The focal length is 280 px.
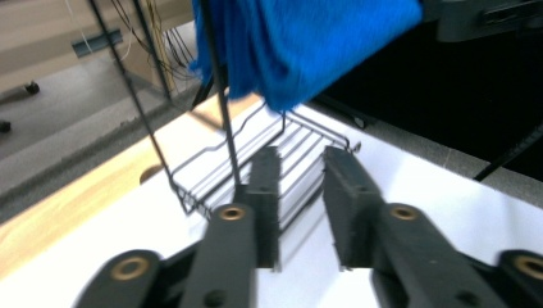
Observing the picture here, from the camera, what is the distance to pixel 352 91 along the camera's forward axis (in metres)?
1.30

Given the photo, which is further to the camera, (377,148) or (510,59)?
(510,59)

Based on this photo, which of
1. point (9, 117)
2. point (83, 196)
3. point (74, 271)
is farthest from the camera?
point (9, 117)

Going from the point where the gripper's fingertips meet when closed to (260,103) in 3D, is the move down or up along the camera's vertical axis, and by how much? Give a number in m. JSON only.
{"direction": "up", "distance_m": 0.098}

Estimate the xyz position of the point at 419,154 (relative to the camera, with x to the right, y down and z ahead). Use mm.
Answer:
(631, 2, 1185)

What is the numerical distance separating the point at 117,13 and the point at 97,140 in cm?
58.0

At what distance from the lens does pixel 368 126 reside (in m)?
1.31

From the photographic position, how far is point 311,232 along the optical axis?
323 millimetres

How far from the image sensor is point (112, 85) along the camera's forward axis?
1658mm

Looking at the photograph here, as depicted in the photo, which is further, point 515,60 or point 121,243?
point 515,60

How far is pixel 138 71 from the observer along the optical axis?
5.522 ft

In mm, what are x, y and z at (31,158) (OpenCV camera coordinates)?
(-1074, 19, 1230)

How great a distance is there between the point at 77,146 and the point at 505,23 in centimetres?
153.4

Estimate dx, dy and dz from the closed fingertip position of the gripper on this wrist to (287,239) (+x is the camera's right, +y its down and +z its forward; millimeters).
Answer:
(8, 89, 203)

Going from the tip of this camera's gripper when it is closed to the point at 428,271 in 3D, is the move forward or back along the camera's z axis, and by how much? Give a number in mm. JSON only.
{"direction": "back", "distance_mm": 63}

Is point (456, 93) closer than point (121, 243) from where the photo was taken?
No

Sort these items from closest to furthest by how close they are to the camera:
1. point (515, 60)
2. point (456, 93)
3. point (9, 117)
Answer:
point (515, 60), point (456, 93), point (9, 117)

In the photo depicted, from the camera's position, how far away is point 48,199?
0.37 m

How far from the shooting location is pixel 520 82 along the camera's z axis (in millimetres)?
912

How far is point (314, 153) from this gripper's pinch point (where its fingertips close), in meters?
0.30

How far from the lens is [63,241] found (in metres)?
0.31

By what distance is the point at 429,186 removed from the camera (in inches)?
14.47

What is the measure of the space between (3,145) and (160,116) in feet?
2.30

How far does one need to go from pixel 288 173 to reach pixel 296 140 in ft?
0.22

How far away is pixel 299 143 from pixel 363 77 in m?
0.94

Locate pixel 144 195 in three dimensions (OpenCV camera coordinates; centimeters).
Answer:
(-16.4, 5.3, 35.6)

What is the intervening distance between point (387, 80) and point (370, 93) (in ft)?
0.33
